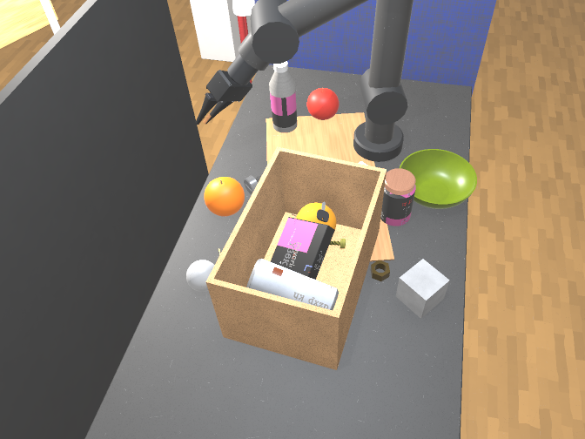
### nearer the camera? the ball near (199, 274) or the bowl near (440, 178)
the ball

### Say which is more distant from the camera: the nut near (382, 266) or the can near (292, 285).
the nut

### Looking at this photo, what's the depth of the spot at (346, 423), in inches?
31.6 inches

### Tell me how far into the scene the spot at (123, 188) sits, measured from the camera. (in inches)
50.4 inches

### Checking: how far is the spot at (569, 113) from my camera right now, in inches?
97.8 inches

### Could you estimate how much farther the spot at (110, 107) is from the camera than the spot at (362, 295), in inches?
9.0 inches

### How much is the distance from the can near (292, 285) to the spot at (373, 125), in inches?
18.3 inches

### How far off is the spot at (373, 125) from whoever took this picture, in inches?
43.7 inches

